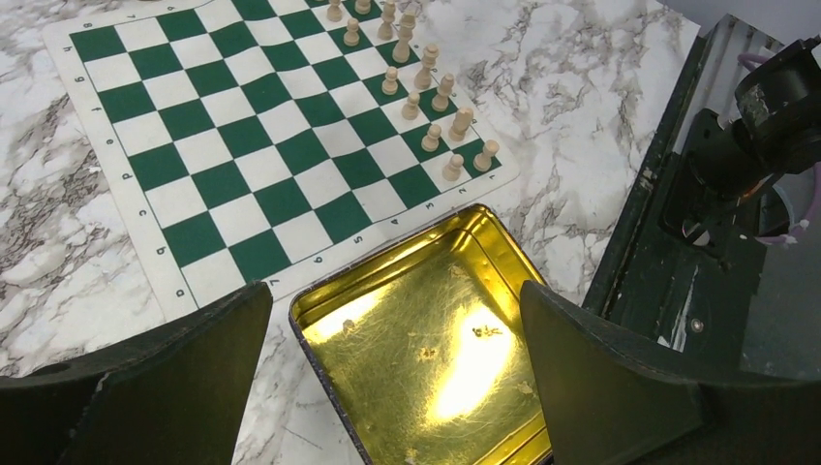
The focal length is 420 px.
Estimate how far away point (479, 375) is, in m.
0.322
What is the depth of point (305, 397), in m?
0.296
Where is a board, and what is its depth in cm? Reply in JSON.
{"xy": [272, 171], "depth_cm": 36.3}
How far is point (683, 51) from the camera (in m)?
0.560
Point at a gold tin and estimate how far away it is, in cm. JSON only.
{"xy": [406, 325], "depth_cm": 32.7}
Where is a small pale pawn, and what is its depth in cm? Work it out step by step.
Position in the image: (483, 160)
Edge pixels: (478, 170), (493, 140)
Apparent span = sqrt((493 - 478)^2 + (170 - 140)^2) = 34 px
Actual span: about 3.3 cm
Distance = focal length * actual span / apparent span = 420 * 3.3 / 34 = 40.8 cm
